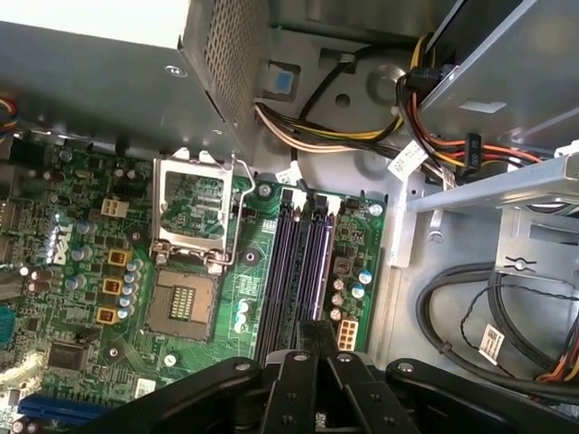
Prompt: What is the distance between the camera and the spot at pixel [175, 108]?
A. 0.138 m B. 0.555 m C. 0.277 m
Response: A

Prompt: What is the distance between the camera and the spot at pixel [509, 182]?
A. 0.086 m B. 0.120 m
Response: B

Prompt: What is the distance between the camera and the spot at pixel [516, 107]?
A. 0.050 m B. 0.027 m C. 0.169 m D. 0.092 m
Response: C

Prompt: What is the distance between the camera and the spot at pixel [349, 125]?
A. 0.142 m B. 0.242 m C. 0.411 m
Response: B

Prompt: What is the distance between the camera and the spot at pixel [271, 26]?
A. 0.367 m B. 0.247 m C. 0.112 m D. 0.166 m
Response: B

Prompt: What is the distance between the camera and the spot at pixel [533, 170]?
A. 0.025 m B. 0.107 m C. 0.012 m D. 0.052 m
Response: B

